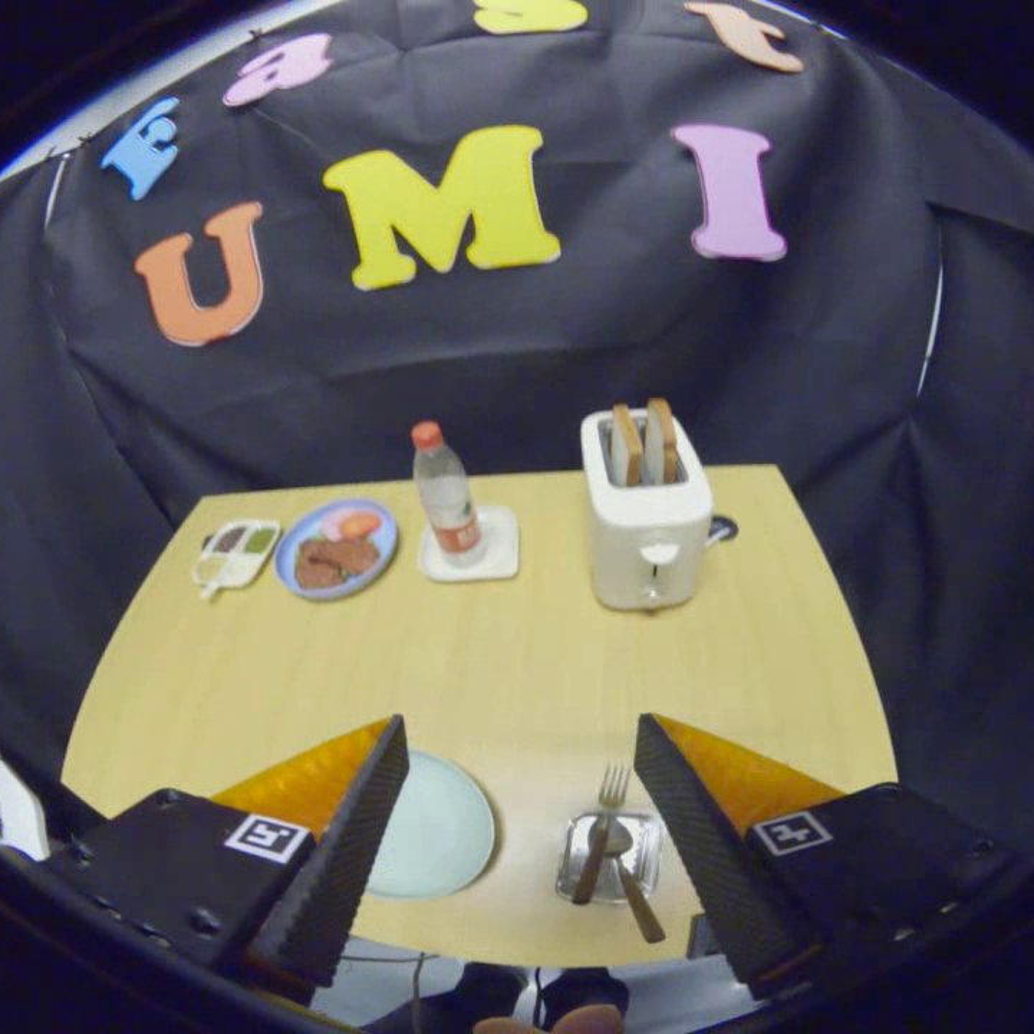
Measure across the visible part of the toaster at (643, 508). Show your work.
Actual span ≈ 11.6 cm
Opposite edges: (590, 512), (712, 504)
Apparent span = √((712 − 590)² + (512 − 504)²) = 122 px
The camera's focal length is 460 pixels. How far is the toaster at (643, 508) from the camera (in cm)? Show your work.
Distance from the camera = focal length × actual span ÷ apparent span = 460 × 11.6 ÷ 122 = 43.7 cm
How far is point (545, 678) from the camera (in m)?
0.467
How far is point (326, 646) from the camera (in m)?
0.522
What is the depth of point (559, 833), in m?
0.329
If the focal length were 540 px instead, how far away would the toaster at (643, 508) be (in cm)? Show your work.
Distance from the camera = focal length × actual span ÷ apparent span = 540 × 11.6 ÷ 122 = 51.3 cm
